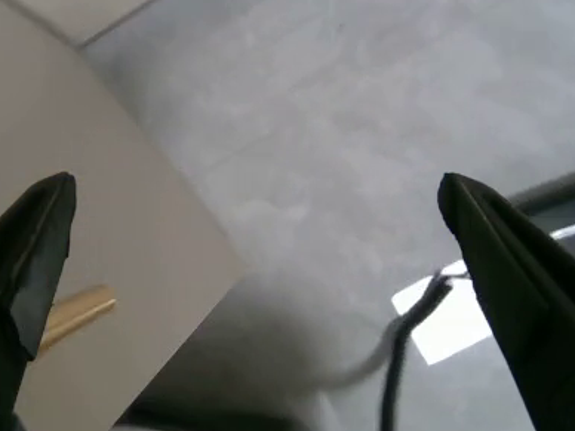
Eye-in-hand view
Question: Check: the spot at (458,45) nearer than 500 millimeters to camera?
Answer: no

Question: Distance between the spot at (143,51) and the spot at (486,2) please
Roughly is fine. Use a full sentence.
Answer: Between the spot at (143,51) and the spot at (486,2), the distance is 535 millimeters.

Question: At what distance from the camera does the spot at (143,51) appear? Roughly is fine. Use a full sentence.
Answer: The camera is separated from the spot at (143,51) by 773 millimeters.

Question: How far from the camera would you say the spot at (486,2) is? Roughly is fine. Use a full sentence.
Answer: The scene depth at the spot at (486,2) is 753 millimeters.

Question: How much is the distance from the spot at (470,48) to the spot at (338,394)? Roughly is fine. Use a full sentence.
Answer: A straight line from the spot at (470,48) to the spot at (338,394) would be 560 millimeters long.

